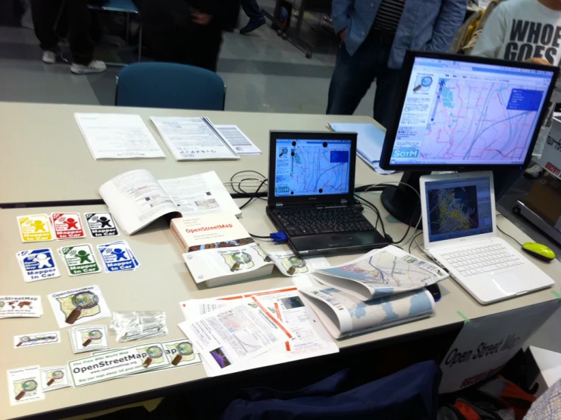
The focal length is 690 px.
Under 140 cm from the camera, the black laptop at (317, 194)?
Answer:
No
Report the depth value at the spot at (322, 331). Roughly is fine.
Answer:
Close to 177 cm.
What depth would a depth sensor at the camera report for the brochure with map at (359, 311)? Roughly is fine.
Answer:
176 cm or so.
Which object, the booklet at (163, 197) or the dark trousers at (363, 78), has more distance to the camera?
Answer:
The dark trousers.
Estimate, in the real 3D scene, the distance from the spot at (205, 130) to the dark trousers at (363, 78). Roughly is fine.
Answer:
About 103 cm apart.
